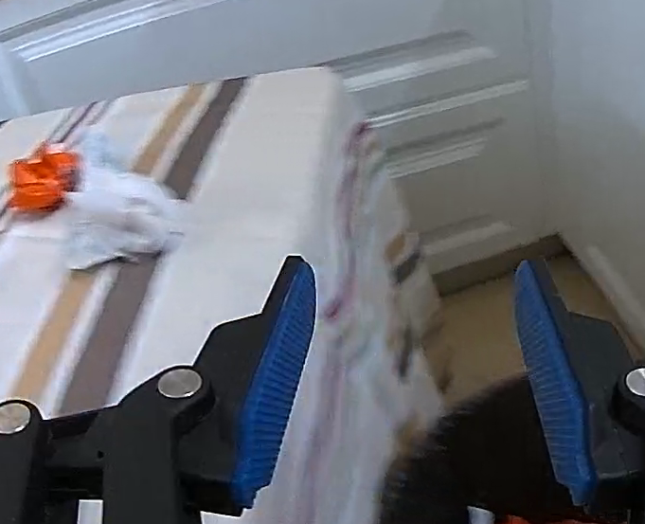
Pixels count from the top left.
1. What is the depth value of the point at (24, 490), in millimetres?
That's 67 millimetres.
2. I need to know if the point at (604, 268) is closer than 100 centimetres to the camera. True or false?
True
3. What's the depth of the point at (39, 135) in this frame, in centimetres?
Approximately 48.2 centimetres.
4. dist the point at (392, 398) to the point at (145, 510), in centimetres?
~34.1 centimetres
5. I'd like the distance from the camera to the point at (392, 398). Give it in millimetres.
Around 394 millimetres.
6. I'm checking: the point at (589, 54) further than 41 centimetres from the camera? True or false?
True
